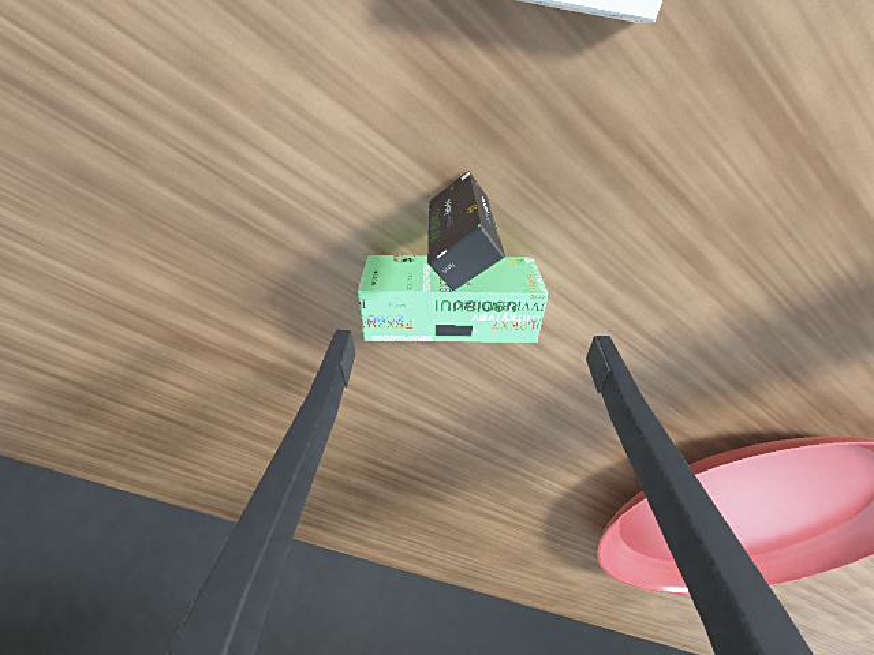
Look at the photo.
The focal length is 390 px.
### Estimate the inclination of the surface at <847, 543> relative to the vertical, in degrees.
52°.

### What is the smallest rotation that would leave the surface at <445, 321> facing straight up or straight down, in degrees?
0°.

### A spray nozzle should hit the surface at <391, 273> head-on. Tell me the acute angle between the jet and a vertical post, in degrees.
90°.

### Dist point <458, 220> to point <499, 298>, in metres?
0.046m.

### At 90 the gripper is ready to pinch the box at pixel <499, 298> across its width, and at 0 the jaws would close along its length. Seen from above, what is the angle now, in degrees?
1°.

